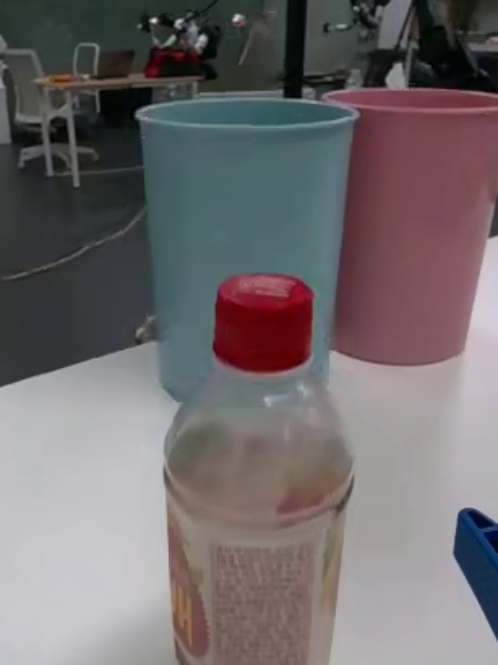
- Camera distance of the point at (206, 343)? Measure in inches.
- 19.1 inches.
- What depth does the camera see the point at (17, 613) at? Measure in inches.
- 12.9 inches.
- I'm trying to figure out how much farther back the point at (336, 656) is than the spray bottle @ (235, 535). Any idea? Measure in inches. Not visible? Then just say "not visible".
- not visible
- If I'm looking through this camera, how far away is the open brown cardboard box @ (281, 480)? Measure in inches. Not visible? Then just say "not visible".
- not visible
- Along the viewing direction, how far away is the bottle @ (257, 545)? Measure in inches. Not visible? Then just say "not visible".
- 8.0 inches.
